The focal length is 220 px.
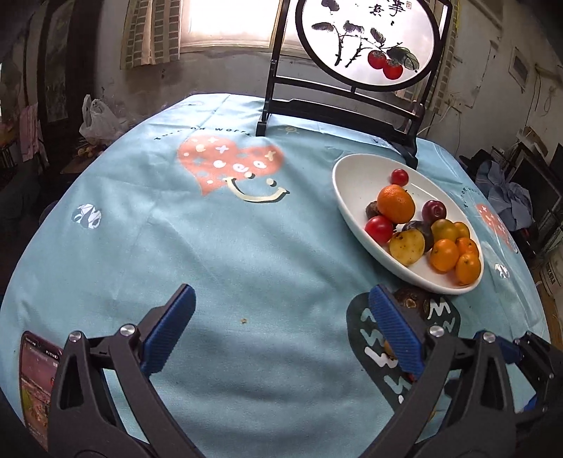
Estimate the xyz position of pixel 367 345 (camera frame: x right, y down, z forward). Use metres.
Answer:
(0.072, 0.102, 0.151)

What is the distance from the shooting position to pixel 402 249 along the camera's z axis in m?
0.189

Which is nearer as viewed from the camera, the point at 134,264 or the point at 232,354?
the point at 232,354

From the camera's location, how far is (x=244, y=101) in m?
0.521

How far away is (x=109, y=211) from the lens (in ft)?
0.617

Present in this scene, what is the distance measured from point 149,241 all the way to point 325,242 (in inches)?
6.97

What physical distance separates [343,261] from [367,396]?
12.9cm

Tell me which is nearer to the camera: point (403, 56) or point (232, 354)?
point (232, 354)

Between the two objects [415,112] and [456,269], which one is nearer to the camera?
[456,269]

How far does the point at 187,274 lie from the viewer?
0.167 m

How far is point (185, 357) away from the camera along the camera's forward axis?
0.401ft

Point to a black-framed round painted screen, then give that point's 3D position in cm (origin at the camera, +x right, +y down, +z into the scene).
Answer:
[366, 45], at (17.0, -35.7, 30.0)

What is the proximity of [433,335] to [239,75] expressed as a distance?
1.132 metres

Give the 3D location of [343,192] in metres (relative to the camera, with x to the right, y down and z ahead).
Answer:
(0.077, -0.038, 0.258)

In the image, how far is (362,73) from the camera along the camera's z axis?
1.130 feet

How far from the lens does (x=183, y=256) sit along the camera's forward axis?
0.582 feet

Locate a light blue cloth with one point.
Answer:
(176, 247)

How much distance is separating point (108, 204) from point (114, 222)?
35 mm

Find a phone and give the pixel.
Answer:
(35, 383)

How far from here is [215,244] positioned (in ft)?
0.637
